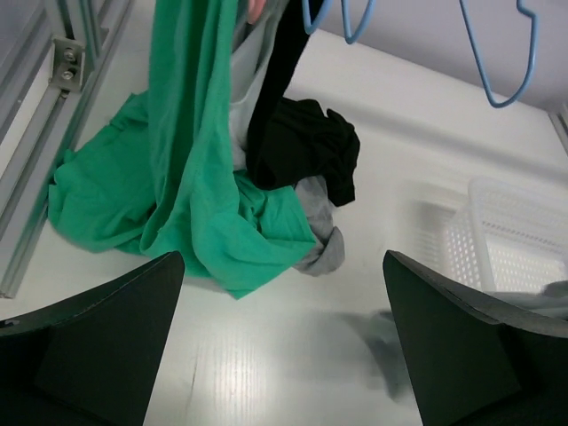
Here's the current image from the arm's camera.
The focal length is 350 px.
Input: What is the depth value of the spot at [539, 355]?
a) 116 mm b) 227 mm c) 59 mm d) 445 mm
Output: c
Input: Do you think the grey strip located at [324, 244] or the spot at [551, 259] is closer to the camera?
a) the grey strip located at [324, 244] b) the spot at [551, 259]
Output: a
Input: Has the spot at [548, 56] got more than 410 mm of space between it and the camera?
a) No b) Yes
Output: b
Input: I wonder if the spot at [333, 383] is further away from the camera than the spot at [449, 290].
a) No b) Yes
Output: b
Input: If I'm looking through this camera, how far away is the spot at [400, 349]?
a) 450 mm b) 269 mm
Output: a
